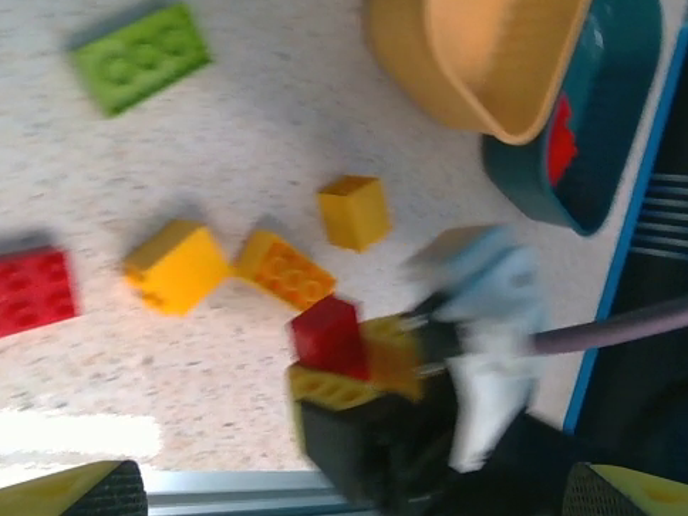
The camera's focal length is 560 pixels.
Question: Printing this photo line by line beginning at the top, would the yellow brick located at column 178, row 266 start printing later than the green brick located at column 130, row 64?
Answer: yes

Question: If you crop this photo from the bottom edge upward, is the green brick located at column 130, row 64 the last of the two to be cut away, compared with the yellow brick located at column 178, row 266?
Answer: yes

